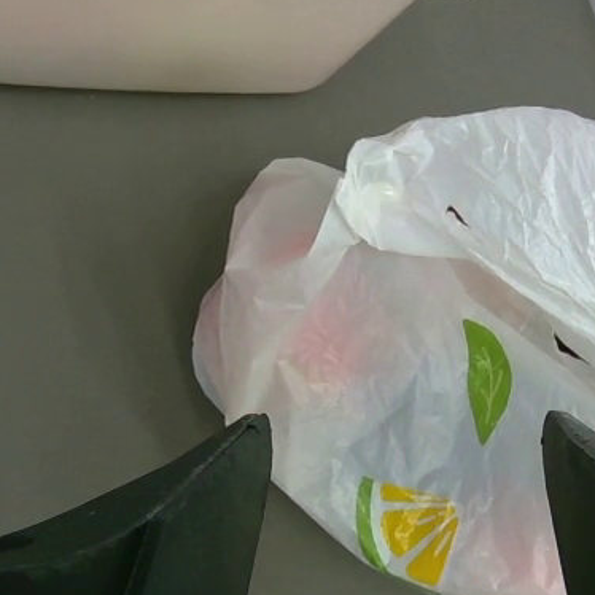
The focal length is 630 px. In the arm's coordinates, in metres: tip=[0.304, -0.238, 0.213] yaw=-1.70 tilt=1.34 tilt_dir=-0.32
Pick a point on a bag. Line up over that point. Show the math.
Bag: at (505, 268)
Spot straight below the gripper: (148, 516)
Error right in the image ≈ 0.075 m
Error up in the image ≈ 0.083 m
Image right, in the arm's axes = (cos(yaw), sin(yaw)) = (cos(-1.70), sin(-1.70)) = (-0.129, -0.992)
Image up, in the arm's axes = (-sin(yaw), cos(yaw)) = (0.992, -0.129)
Move = error right × image right + error up × image up = 0.075 × (-0.129, -0.992) + 0.083 × (0.992, -0.129) = (0.073, -0.085) m
Goal = tip + move = (0.304, -0.238) + (0.073, -0.085) = (0.377, -0.323) m
Distance to move = √(0.073² + (-0.085)²) = 0.112 m
Lined up before the move (within 0.02 m)? 0.112 ≥ 0.02, so no
